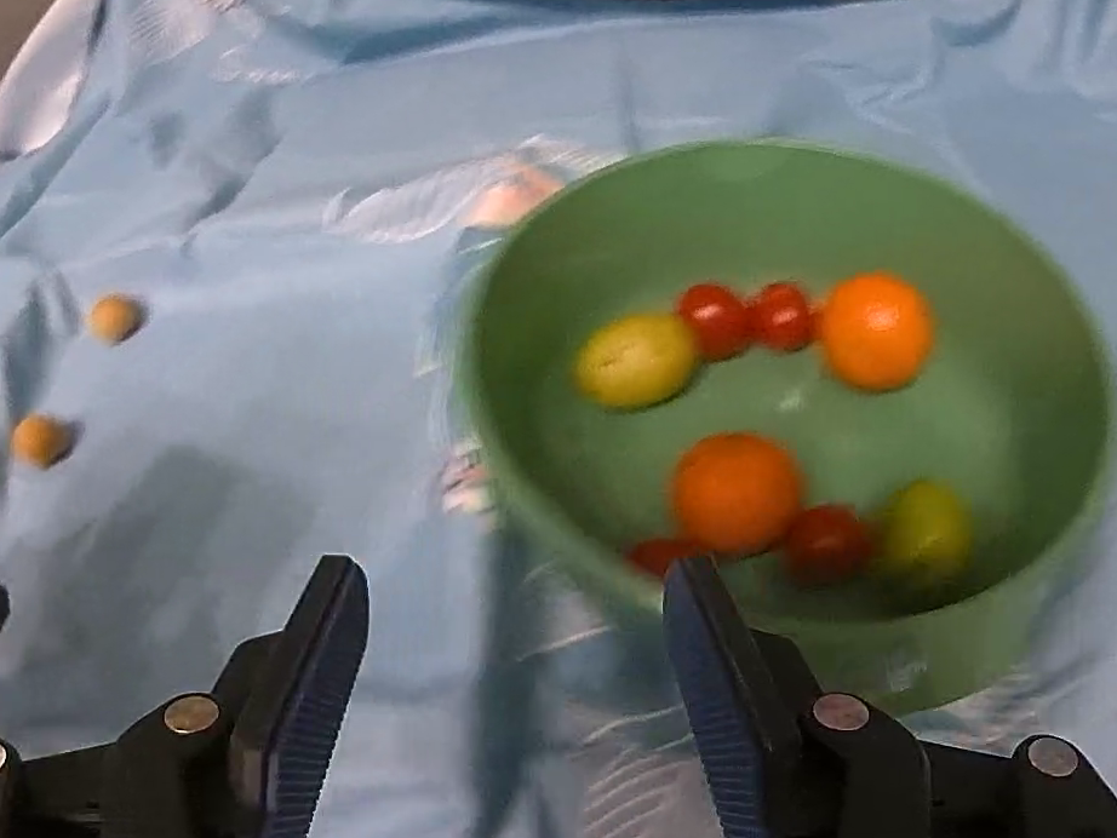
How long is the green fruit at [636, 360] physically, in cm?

~5 cm

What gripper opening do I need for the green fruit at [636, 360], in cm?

~3 cm

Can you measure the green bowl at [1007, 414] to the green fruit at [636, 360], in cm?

~14 cm

